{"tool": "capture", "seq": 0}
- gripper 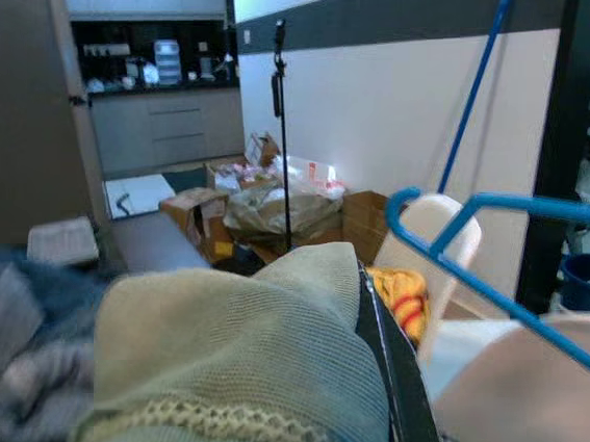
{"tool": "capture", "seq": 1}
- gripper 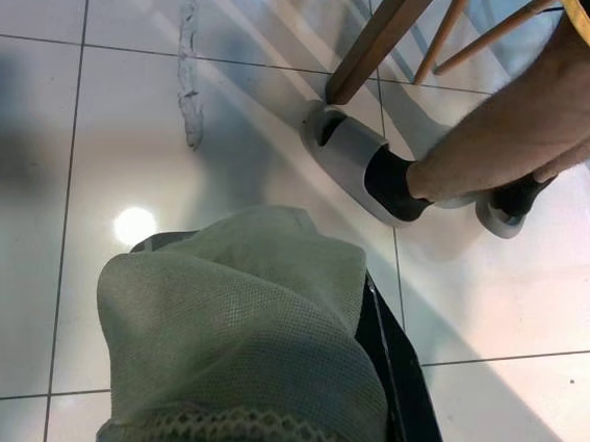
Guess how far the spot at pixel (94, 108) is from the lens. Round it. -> Looks like 71 centimeters.
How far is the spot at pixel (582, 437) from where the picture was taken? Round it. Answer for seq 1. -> Somewhere near 82 centimeters.
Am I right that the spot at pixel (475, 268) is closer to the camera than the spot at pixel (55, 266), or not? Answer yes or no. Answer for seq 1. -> no
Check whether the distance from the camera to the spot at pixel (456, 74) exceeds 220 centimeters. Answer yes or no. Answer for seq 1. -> no
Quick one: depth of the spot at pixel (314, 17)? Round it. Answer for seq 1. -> 85 centimeters from the camera.
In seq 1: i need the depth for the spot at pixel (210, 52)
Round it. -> I'd say 78 centimeters.
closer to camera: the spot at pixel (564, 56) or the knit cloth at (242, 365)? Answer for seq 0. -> The knit cloth at (242, 365) is closer.
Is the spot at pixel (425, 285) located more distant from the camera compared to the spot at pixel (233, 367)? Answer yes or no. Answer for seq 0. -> yes
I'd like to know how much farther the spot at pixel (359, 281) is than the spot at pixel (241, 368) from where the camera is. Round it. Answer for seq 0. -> It's 3 centimeters farther away.
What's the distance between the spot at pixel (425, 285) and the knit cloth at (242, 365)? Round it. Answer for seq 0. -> My estimate is 72 centimeters.
